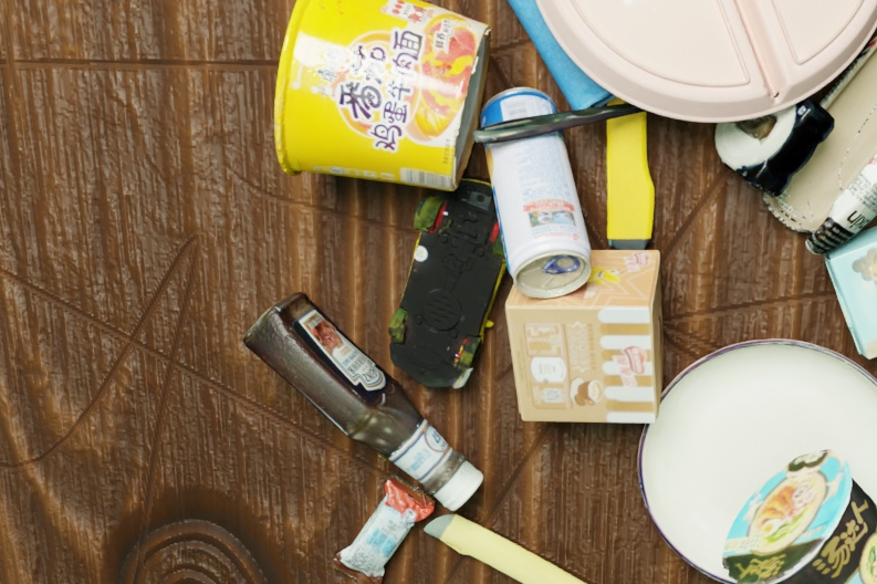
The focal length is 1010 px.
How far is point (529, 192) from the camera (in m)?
0.627
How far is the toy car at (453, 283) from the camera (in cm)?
72.3
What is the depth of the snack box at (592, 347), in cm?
69.0
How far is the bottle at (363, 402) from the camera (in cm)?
73.8
